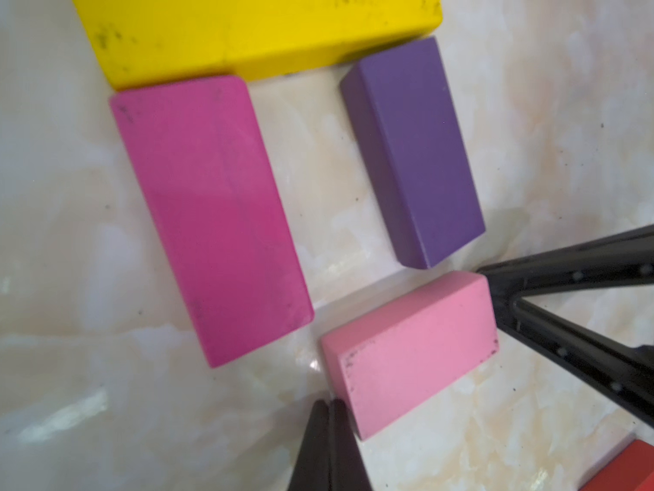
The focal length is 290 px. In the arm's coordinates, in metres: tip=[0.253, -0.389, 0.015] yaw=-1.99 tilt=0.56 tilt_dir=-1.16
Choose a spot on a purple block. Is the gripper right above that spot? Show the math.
Purple block: at (395, 87)
Spot straight below the gripper: (327, 412)
Gap right in the image: about 0.015 m
Gap up in the image: about 0.095 m
Image right, in the arm's axes = (cos(yaw), sin(yaw)) = (cos(-1.99), sin(-1.99)) = (-0.407, -0.913)
Image up, in the arm's axes = (-sin(yaw), cos(yaw)) = (0.913, -0.407)
Move = gap right * image right + gap up * image up = 0.015 * (-0.407, -0.913) + 0.095 * (0.913, -0.407) = (0.081, -0.052) m
Goal = tip + move = (0.253, -0.389) + (0.081, -0.052) = (0.334, -0.441) m
Distance to move = sqrt(0.081^2 + (-0.052)^2) = 0.096 m
Lined up (within 0.02 m)? 0.096 >= 0.02, so no
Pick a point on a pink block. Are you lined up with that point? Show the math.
Pink block: at (188, 126)
Spot straight below the gripper: (327, 412)
Gap right in the image: about -0.039 m
Gap up in the image: about 0.078 m
Image right, in the arm's axes = (cos(yaw), sin(yaw)) = (cos(-1.99), sin(-1.99)) = (-0.407, -0.913)
Image up, in the arm's axes = (-sin(yaw), cos(yaw)) = (0.913, -0.407)
Move = gap right * image right + gap up * image up = -0.039 * (-0.407, -0.913) + 0.078 * (0.913, -0.407) = (0.087, 0.004) m
Goal = tip + move = (0.253, -0.389) + (0.087, 0.004) = (0.340, -0.385) m
Distance to move = sqrt(0.087^2 + 0.004^2) = 0.087 m
Lined up (within 0.02 m)? 0.087 >= 0.02, so no
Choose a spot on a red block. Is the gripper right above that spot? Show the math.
Red block: at (628, 490)
Spot straight below the gripper: (327, 412)
Gap right in the image: about 0.167 m
Gap up in the image: about -0.073 m
Image right, in the arm's axes = (cos(yaw), sin(yaw)) = (cos(-1.99), sin(-1.99)) = (-0.407, -0.913)
Image up, in the arm's axes = (-sin(yaw), cos(yaw)) = (0.913, -0.407)
Move = gap right * image right + gap up * image up = 0.167 * (-0.407, -0.913) + (-0.073) * (0.913, -0.407) = (-0.135, -0.123) m
Goal = tip + move = (0.253, -0.389) + (-0.135, -0.123) = (0.118, -0.512) m
Distance to move = sqrt((-0.135)^2 + (-0.123)^2) = 0.183 m
Lined up (within 0.02 m)? 0.183 >= 0.02, so no
